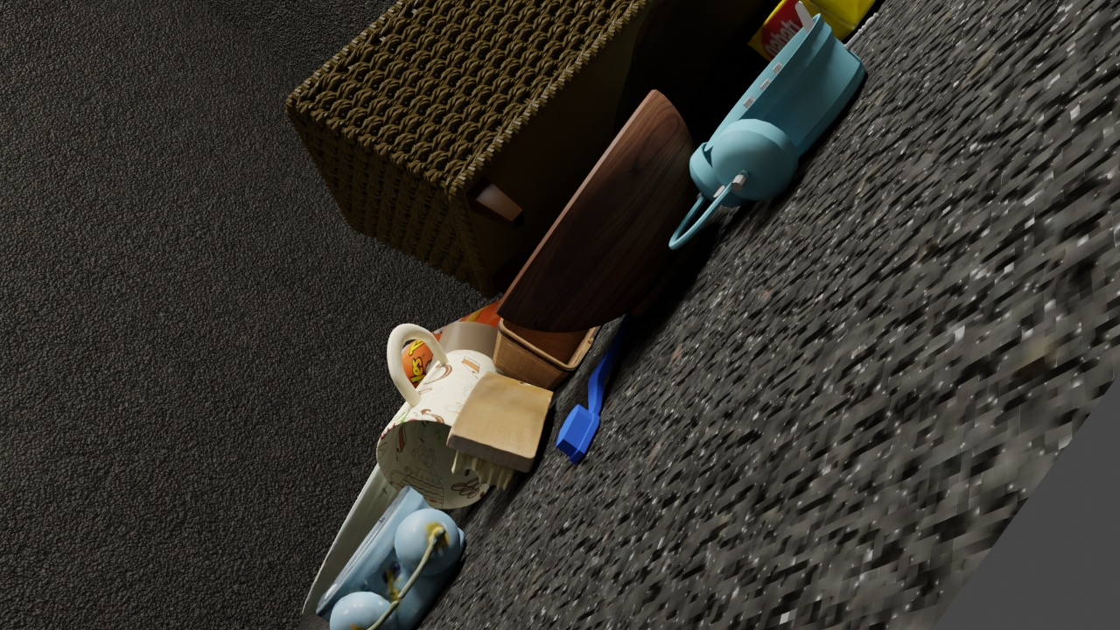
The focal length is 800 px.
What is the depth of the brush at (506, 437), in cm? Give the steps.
Edges: (516, 379), (482, 483)
Actual size parallel to the image plane ≈ 6.6 cm
Apparent size = sqrt((516 - 482)^2 + (483 - 379)^2) = 109 px
Depth = focal length * actual size / apparent size = 800 * 6.6 / 109 = 48.4 cm
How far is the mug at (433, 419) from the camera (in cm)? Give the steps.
Edges: (453, 322), (453, 509)
Actual size parallel to the image plane ≈ 13.3 cm
Apparent size = 509 - 322 = 187 px
Depth = focal length * actual size / apparent size = 800 * 13.3 / 187 = 56.9 cm
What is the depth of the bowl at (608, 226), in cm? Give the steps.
Edges: (673, 104), (518, 325)
Actual size parallel to the image plane ≈ 14.8 cm
Apparent size = sqrt((673 - 518)^2 + (325 - 104)^2) = 270 px
Depth = focal length * actual size / apparent size = 800 * 14.8 / 270 = 43.9 cm
